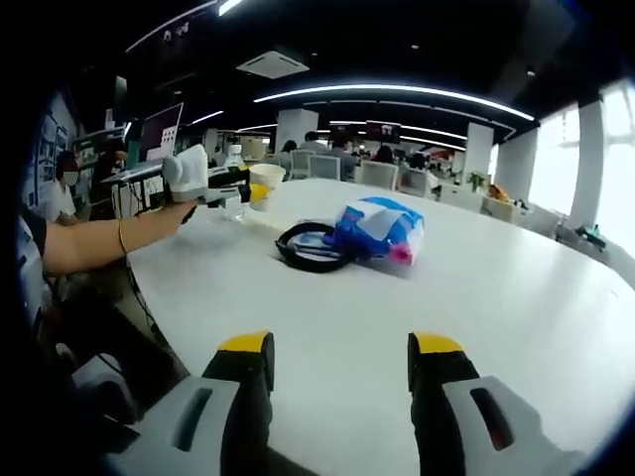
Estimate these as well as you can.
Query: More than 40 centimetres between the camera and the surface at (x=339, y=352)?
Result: No.
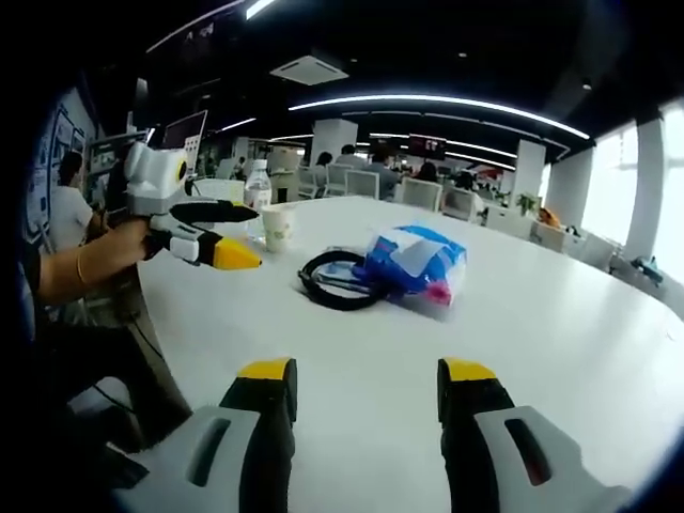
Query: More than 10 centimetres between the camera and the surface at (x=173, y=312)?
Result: Yes.
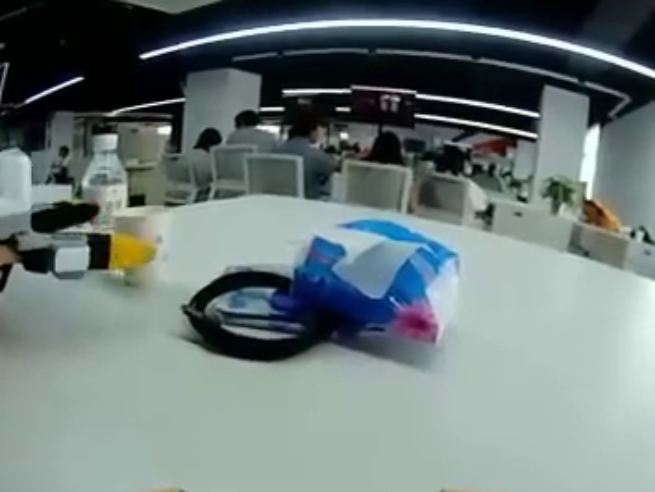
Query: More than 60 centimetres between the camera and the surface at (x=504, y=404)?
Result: No.
